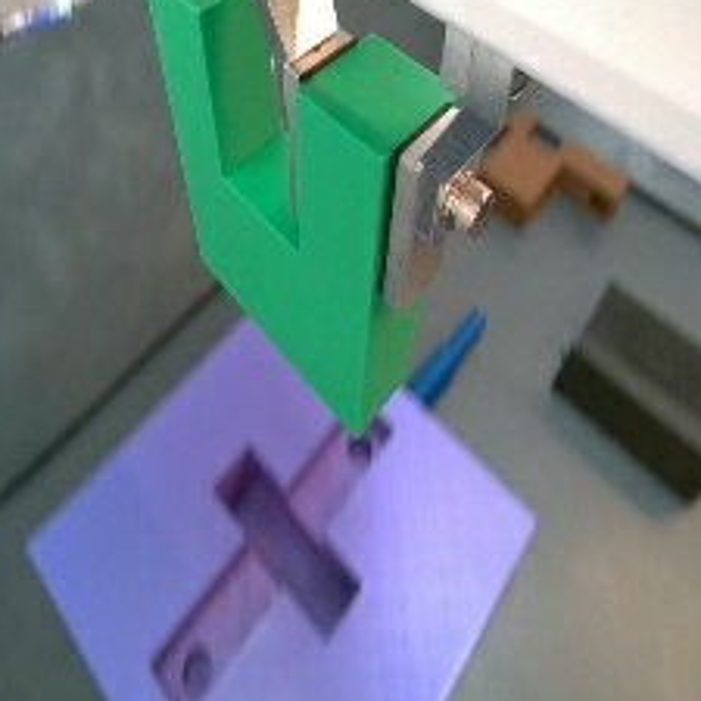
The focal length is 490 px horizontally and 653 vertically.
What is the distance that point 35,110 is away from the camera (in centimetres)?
35.7

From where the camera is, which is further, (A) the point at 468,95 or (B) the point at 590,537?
(B) the point at 590,537

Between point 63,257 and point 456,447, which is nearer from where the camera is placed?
point 456,447

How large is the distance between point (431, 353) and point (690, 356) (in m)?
0.209

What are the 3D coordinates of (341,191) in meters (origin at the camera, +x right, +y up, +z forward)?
(-0.003, 0.034, 0.137)

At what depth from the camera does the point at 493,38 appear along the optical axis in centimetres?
7.2

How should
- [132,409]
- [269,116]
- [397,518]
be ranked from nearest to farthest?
1. [269,116]
2. [397,518]
3. [132,409]

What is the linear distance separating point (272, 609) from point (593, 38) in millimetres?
279

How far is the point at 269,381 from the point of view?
35.5 centimetres

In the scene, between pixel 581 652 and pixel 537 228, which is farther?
pixel 537 228

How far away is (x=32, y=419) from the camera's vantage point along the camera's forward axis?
36.6 centimetres

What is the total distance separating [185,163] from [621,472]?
1.206ft

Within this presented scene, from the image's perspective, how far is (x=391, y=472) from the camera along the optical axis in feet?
1.079

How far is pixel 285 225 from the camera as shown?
17.6 cm

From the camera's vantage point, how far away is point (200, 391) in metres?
0.349

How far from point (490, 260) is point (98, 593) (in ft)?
1.295

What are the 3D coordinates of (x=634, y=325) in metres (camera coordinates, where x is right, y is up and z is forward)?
(0.244, 0.016, 0.427)

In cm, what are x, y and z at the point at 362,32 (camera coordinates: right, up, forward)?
(1.4, 26.7, 53.8)

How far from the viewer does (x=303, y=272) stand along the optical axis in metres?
0.172

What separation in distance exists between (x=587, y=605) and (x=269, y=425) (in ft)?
0.793

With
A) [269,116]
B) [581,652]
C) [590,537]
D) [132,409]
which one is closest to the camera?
[269,116]

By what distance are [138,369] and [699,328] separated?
20.06 inches

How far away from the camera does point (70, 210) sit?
374 millimetres
